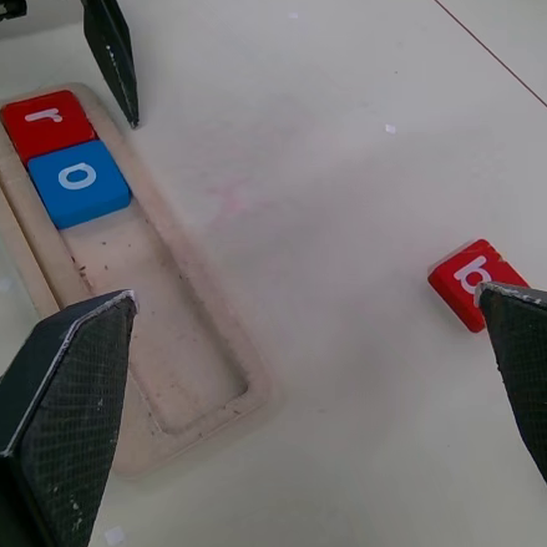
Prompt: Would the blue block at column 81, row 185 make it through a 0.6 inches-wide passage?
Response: no

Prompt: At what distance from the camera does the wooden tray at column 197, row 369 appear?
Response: 7 inches

